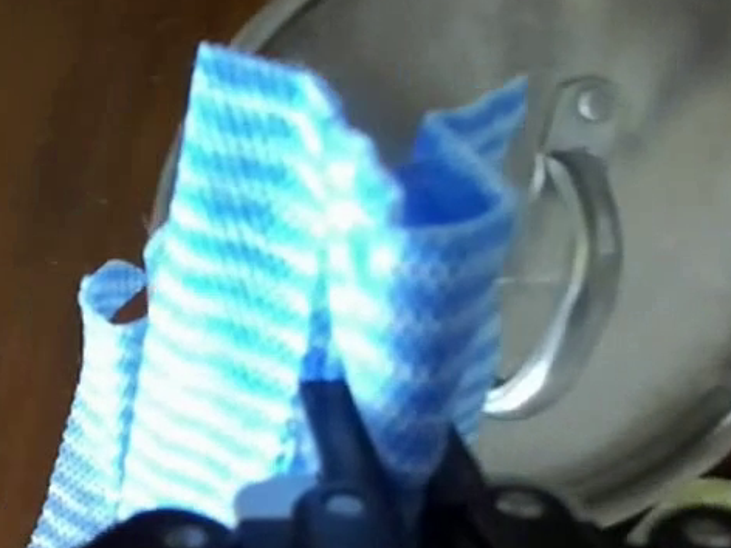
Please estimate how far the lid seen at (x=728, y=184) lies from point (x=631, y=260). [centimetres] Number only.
3.1
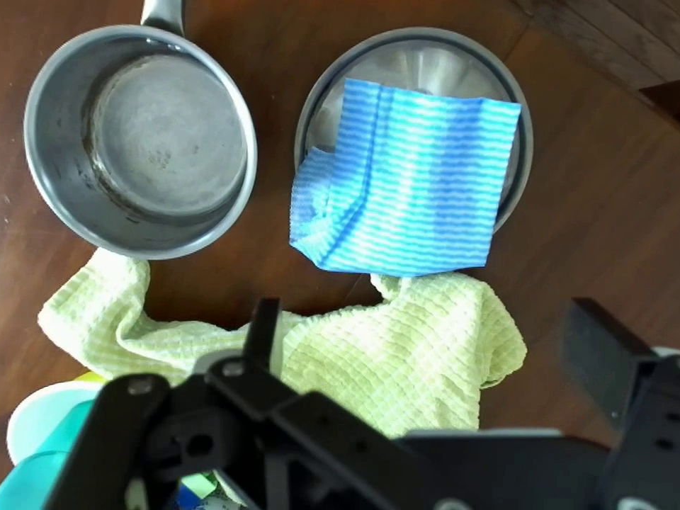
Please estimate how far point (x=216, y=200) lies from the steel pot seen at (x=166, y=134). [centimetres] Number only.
6.5
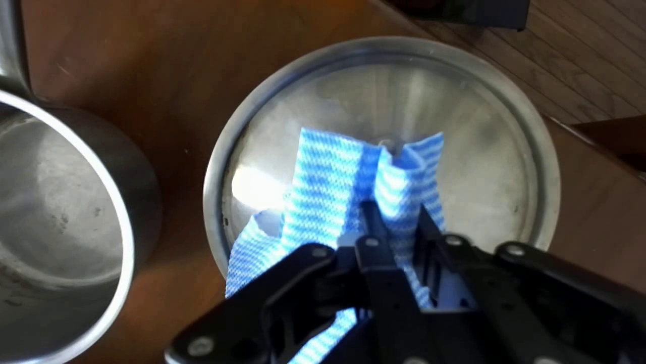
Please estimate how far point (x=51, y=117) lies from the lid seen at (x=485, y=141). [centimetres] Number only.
21.7
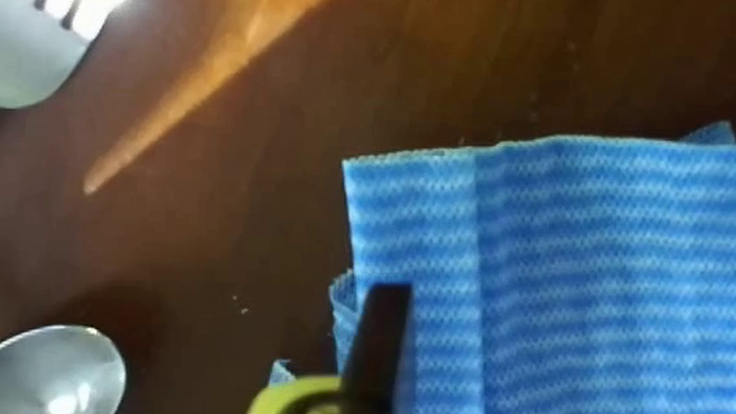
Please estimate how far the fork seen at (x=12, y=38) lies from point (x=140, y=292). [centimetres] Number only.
6.7
